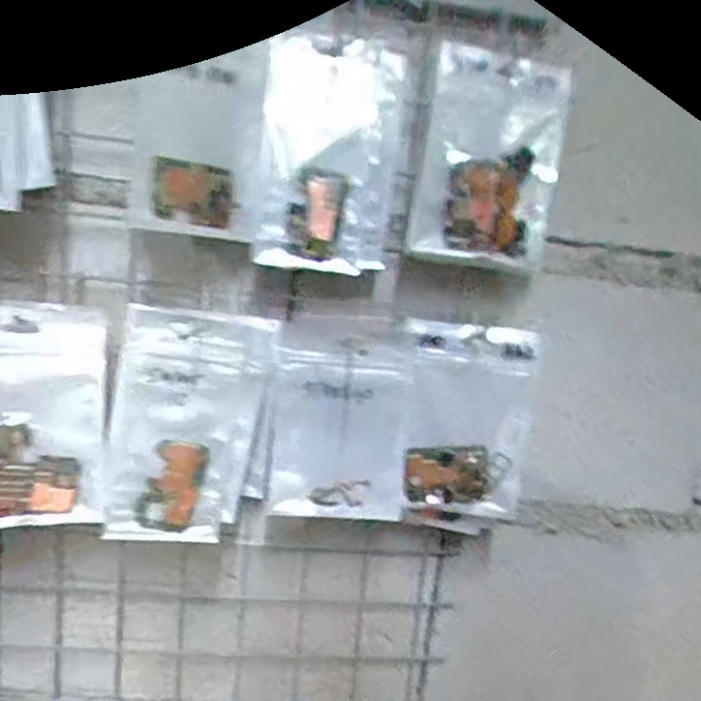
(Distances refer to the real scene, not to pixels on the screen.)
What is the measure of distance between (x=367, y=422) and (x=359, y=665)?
26.9 centimetres

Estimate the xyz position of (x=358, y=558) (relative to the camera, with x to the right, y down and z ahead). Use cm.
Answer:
(0.8, 19.3, 59.2)

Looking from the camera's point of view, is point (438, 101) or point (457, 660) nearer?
point (438, 101)

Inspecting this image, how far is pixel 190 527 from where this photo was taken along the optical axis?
474 millimetres

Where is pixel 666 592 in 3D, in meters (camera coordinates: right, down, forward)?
(0.315, 0.241, 0.635)

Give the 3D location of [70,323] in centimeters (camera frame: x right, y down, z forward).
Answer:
(-19.3, -1.8, 43.8)

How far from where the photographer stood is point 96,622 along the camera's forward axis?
0.580 m

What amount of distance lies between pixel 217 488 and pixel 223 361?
0.326ft

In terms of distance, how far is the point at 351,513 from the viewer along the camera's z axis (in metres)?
0.511

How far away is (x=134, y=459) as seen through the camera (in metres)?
0.460

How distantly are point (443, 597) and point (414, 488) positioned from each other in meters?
0.157

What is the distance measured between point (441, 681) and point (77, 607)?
35.1 cm

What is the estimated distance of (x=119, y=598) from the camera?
577mm

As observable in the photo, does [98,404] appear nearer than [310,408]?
Yes

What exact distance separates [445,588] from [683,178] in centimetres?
49.7

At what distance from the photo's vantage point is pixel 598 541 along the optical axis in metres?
0.600

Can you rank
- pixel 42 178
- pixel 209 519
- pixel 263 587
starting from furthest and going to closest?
pixel 263 587 > pixel 209 519 > pixel 42 178

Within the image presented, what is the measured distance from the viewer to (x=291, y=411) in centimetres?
49.9

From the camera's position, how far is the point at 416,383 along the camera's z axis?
49.8cm

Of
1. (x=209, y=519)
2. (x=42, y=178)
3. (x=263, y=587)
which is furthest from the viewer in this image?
(x=263, y=587)

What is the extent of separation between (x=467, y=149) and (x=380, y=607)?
16.41 inches

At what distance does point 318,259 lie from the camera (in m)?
0.483

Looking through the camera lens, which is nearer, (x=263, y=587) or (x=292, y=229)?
(x=292, y=229)
